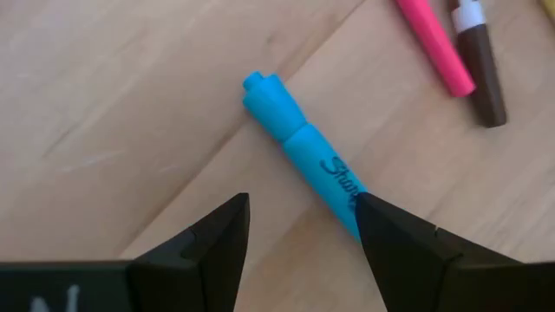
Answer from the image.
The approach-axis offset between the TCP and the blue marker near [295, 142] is 1 centimetre.
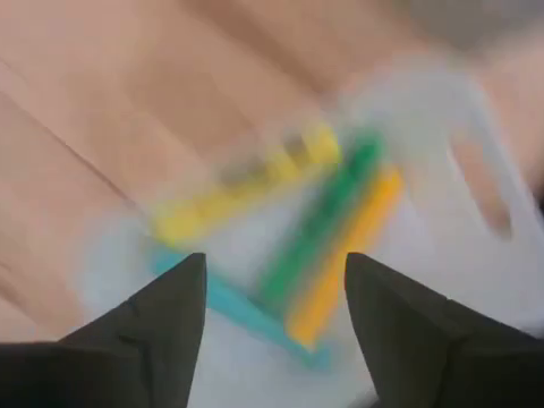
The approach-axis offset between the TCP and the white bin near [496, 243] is 14 centimetres.
